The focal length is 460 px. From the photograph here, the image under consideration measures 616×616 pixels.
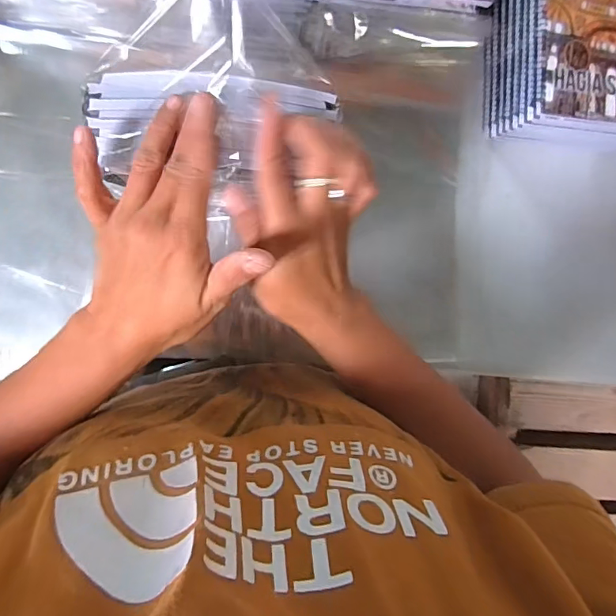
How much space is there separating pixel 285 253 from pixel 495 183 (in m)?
0.349

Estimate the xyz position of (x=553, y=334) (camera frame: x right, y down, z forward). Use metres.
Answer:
(0.270, 0.023, 0.527)

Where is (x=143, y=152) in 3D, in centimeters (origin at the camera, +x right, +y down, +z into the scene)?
(-9.5, -9.2, 25.5)

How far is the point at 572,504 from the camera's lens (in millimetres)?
297

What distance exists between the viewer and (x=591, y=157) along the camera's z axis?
0.518 m

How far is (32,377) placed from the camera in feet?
0.932

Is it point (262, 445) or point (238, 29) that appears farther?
point (238, 29)

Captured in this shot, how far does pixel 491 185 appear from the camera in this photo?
51.4 centimetres

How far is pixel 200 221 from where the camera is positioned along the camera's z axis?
9.99 inches

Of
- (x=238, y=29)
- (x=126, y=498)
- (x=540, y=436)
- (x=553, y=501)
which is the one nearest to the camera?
(x=126, y=498)

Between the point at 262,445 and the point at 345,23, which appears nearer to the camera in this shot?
the point at 262,445

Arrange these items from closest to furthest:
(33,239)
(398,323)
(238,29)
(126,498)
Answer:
1. (126,498)
2. (238,29)
3. (33,239)
4. (398,323)

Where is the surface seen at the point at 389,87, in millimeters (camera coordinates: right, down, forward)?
(88, -241, 472)

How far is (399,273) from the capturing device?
1.749ft

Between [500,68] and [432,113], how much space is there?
88mm

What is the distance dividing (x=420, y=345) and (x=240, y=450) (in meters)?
0.308

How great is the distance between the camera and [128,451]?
0.258 m

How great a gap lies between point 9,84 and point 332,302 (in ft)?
1.306

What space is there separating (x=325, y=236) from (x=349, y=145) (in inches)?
2.23

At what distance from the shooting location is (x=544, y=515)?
0.290 m

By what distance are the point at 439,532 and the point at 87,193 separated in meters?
0.248

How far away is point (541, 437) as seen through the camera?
1256 mm

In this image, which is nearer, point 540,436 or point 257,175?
point 257,175
